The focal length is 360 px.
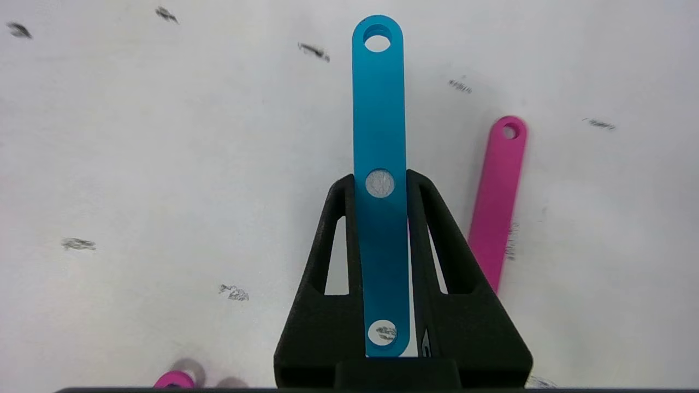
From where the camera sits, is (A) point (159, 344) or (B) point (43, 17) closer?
(A) point (159, 344)

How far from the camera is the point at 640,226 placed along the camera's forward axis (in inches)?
7.21

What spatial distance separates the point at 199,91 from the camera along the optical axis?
0.198m

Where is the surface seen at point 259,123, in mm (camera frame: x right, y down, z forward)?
(-51, -42, 195)

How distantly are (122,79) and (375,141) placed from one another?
164mm

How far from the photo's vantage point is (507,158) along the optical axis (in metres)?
0.183

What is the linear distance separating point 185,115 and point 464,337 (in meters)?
0.183

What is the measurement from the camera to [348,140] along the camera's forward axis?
193mm

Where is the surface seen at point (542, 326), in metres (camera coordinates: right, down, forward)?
(0.096, 0.064, 0.177)

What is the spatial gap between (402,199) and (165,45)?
171mm

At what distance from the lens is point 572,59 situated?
196 mm

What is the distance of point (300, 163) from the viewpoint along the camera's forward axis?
0.191 m

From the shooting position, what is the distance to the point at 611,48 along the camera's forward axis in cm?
19.7

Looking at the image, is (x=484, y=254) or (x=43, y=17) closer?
(x=484, y=254)

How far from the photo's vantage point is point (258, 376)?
17.7 cm

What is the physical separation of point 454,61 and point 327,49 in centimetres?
7.2

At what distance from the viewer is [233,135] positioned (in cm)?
19.4

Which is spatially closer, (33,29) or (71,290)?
(71,290)

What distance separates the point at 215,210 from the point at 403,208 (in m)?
0.110

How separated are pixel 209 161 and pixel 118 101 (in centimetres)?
6.4

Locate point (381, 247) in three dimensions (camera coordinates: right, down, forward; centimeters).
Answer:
(1.1, 1.7, 12.9)
